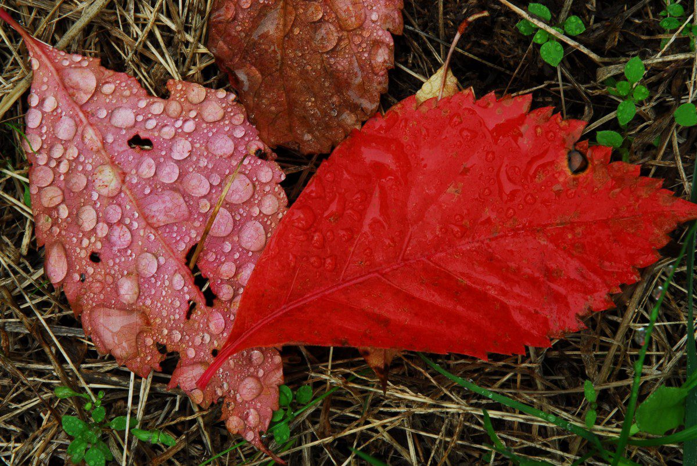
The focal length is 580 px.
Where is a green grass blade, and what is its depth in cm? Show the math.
Location: (523, 408)
Opposite edges: (419, 355), (610, 454)
Size in the image = √((610 − 419)² + (454 − 355)²) = 215 px
Actual size ≈ 3.3 cm
Depth = focal length × actual size / size in the image = 580 × 3.3 / 215 = 8.9 cm
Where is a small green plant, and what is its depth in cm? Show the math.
Location: (626, 105)
Opposite edges: (614, 148), (637, 56)
Size in the image = √((637 − 614)² + (148 − 56)²) = 95 px
Actual size ≈ 1.5 cm
Depth = focal length × actual size / size in the image = 580 × 1.5 / 95 = 9.2 cm
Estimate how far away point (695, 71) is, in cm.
9.6
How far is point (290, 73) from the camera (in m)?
0.090
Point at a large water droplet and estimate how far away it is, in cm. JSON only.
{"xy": [56, 263], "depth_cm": 8.8}
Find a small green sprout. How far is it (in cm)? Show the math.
Location: (95, 430)
Opposite edges: (60, 420), (172, 445)
Size in the image = √((172 − 60)² + (445 − 420)²) = 115 px
Actual size ≈ 1.9 cm
Depth = focal length × actual size / size in the image = 580 × 1.9 / 115 = 9.6 cm
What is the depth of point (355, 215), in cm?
8.3
